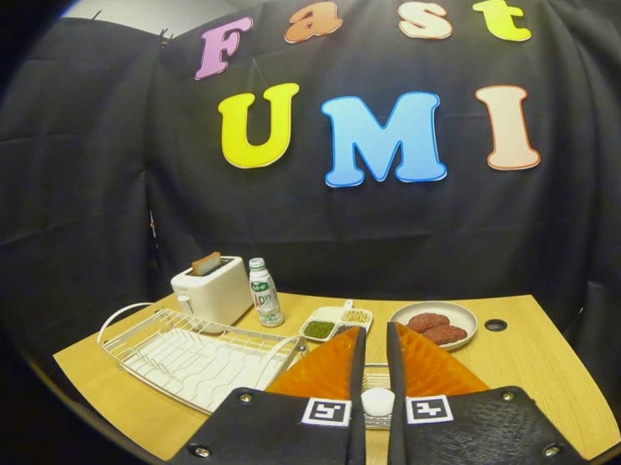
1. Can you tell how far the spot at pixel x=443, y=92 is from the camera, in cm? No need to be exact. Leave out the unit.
59
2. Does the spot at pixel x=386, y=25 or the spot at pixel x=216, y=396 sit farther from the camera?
spot at pixel x=386, y=25
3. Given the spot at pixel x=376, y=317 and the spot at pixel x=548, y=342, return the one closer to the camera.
spot at pixel x=548, y=342
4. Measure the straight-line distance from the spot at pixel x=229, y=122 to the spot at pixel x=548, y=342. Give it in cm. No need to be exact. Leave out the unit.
113
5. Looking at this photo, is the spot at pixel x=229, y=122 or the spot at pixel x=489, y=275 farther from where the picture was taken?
spot at pixel x=229, y=122
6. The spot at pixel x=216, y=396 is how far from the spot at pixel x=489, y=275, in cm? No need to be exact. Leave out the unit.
76
